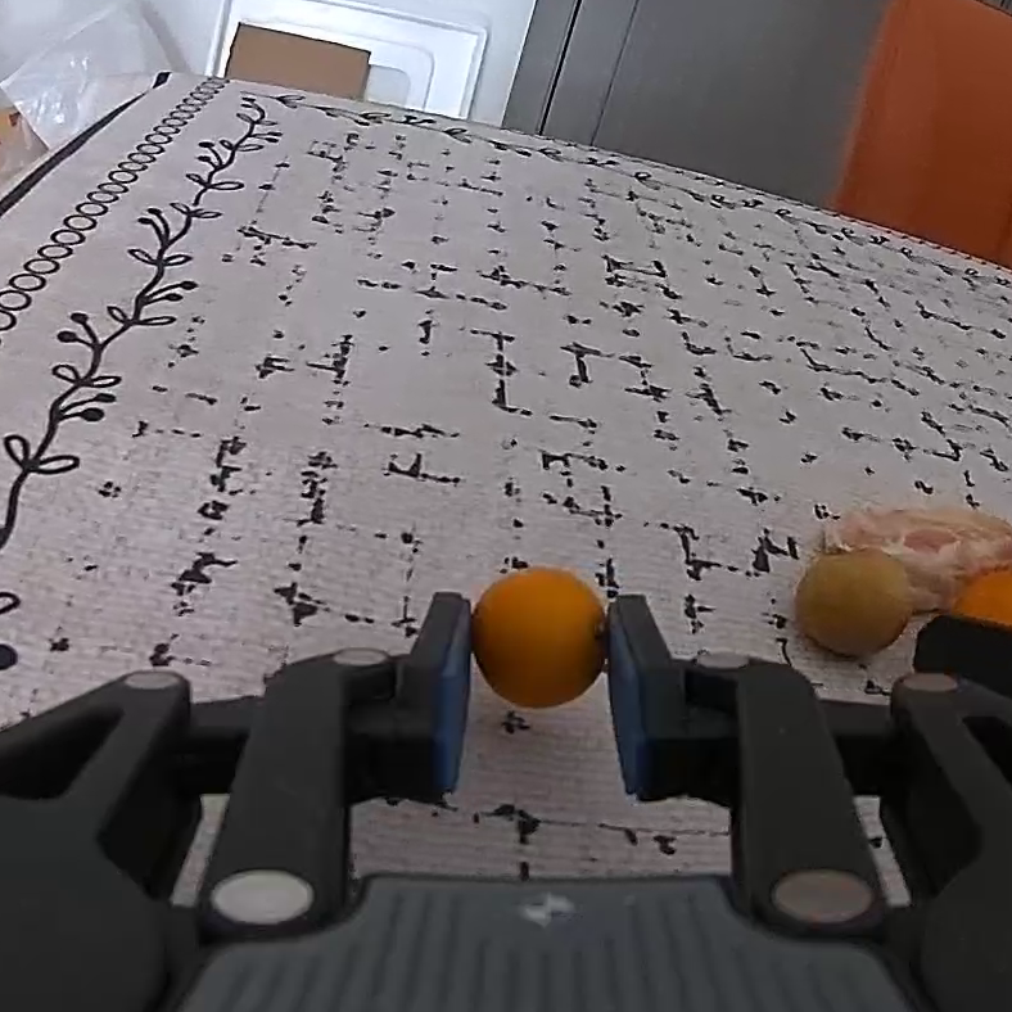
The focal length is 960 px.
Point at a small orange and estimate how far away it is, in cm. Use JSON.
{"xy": [538, 636], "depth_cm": 14.1}
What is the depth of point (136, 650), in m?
0.159
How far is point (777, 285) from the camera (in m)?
0.385
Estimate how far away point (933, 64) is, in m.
0.693
